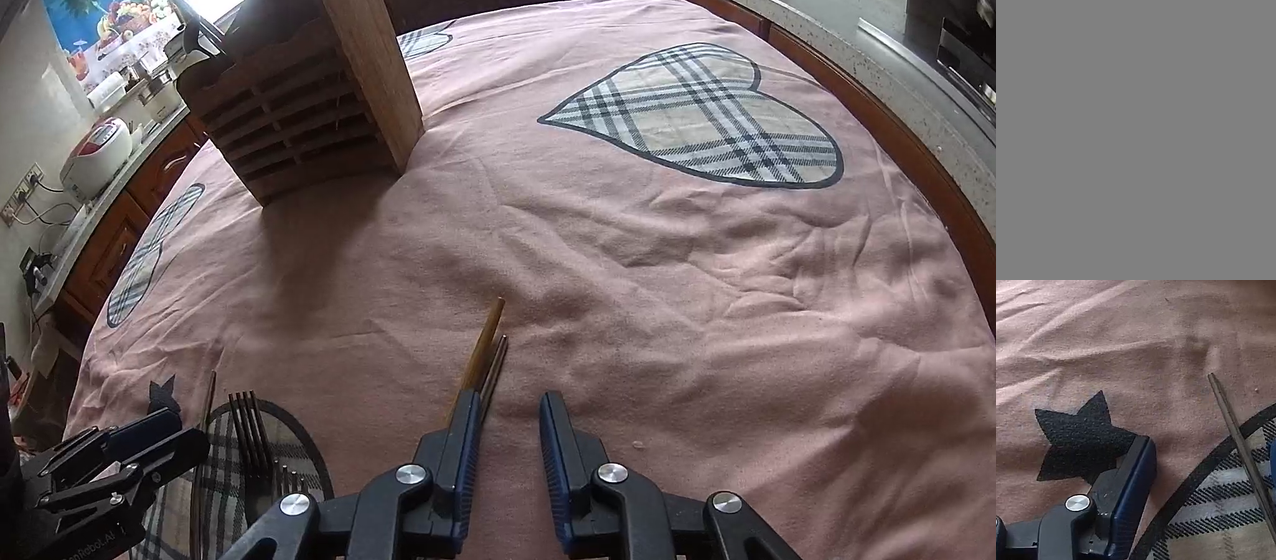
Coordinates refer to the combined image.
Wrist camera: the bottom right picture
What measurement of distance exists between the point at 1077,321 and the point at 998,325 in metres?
0.044

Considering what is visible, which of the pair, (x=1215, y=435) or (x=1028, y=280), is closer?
(x=1215, y=435)

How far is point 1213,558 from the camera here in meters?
0.114

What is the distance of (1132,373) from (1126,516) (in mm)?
75

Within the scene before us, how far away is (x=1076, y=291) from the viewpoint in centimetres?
16.3

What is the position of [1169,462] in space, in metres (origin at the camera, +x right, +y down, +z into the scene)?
(0.013, 0.017, 0.128)

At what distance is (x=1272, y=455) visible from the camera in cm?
11.5

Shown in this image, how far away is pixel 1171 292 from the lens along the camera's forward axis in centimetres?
16.0

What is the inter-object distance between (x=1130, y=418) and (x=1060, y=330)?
58mm

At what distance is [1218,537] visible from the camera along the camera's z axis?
0.385 ft

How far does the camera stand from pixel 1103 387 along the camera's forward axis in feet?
0.459

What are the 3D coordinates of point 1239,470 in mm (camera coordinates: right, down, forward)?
(41, 21, 125)

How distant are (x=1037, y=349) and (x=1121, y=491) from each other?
9.0cm

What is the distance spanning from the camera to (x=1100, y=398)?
5.45 inches

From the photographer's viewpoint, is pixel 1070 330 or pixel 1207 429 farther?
pixel 1070 330

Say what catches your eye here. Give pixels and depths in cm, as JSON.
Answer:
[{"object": "thin metal chopstick", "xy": [1252, 479], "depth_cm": 12.3}]

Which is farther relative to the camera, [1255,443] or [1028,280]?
[1028,280]

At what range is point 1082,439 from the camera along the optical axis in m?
0.132
